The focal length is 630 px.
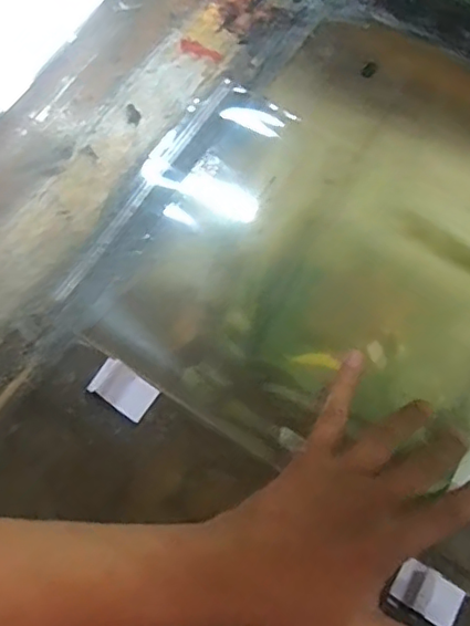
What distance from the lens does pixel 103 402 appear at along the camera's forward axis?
433 millimetres

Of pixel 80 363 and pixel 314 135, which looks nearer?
pixel 80 363

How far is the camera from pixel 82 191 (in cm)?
48.4

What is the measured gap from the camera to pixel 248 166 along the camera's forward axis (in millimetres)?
500

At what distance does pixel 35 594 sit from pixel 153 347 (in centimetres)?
17.7

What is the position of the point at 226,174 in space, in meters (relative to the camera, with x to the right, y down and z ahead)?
(-0.007, -0.109, 0.495)

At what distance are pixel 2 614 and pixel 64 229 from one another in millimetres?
264

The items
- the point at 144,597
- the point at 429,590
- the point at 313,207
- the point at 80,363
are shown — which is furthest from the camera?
the point at 313,207

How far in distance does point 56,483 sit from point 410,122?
38.6 cm

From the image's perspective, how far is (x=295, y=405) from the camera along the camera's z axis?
445mm

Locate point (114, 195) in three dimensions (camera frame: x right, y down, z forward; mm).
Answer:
(-93, -91, 483)

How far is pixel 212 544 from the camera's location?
14.29 inches

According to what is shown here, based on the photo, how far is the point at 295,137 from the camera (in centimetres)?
50.8

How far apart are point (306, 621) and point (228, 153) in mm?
333

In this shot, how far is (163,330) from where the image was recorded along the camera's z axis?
1.488ft

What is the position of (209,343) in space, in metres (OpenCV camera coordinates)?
(-0.018, 0.021, 0.452)

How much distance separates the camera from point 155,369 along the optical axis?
0.444 metres

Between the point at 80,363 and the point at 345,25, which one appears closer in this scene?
the point at 80,363

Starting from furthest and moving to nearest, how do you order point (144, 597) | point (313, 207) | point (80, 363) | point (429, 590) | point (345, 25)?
point (345, 25)
point (313, 207)
point (80, 363)
point (429, 590)
point (144, 597)

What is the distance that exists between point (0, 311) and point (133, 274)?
0.098 meters

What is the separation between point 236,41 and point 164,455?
350 millimetres

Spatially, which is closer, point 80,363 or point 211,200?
point 80,363

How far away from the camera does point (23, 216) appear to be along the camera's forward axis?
18.75 inches
